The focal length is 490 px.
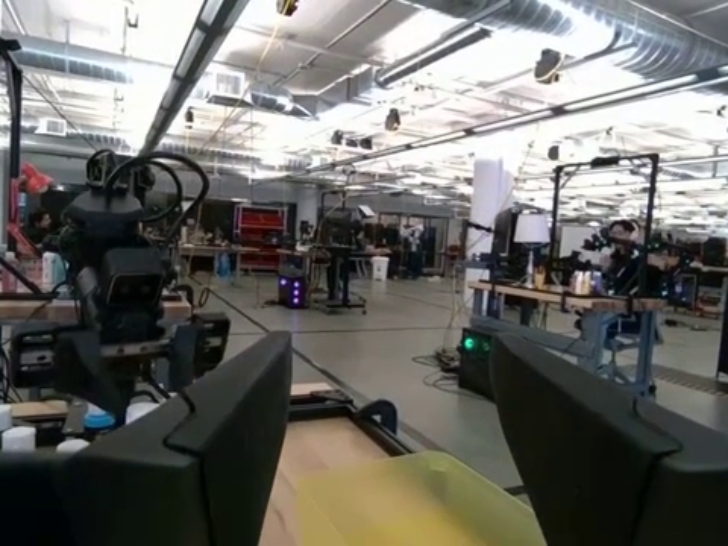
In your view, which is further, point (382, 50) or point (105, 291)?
point (382, 50)

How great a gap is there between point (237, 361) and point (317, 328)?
5324mm

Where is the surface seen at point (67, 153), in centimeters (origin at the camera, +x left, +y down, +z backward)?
(322.3, -129.3, -522.2)

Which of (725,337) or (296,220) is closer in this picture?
(725,337)

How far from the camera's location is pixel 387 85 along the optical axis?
4.835m

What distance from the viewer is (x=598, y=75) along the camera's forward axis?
4433mm

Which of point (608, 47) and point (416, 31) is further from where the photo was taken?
point (416, 31)

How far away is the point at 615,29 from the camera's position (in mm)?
3463

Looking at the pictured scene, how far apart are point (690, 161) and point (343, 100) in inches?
147.46

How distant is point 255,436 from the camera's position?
0.077 meters

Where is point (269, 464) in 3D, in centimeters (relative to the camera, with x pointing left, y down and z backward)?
(1.7, 3.3, -8.6)

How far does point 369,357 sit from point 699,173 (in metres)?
3.984

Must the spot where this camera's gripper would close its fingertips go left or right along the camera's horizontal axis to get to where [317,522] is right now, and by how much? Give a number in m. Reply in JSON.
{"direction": "left", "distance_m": 0.049}

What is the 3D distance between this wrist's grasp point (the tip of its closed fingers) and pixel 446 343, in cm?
505.5

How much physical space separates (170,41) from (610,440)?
5.013 metres

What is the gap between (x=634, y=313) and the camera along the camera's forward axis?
3.364 metres

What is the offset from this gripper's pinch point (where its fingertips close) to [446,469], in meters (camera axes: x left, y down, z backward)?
(-0.085, 0.203, -0.446)

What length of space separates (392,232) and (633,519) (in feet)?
20.376

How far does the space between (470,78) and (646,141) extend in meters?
2.064

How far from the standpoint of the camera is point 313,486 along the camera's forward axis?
19.70 inches

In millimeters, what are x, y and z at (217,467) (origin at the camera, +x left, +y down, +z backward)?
(19, 25, -62)

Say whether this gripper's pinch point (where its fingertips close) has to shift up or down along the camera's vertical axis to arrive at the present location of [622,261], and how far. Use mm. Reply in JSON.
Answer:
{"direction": "up", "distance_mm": 97}

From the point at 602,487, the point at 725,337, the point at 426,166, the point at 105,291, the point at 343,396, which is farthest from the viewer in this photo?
the point at 426,166

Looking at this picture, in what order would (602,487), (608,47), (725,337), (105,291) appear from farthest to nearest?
(725,337), (608,47), (105,291), (602,487)

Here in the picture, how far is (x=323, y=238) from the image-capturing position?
6.147m

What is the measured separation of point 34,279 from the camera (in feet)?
6.448

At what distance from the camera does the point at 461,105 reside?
18.357 feet
